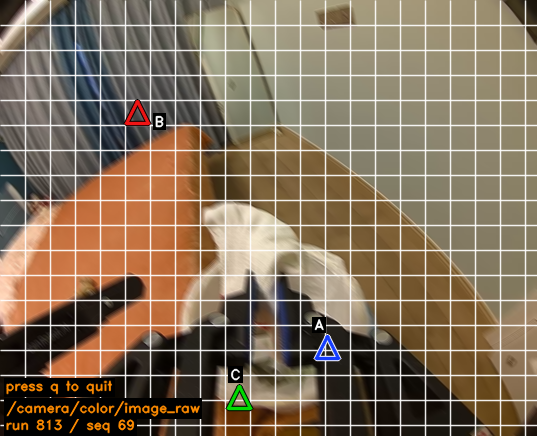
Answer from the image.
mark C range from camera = 18.9 centimeters.
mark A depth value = 6.3 centimeters.
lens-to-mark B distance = 156.9 centimeters.
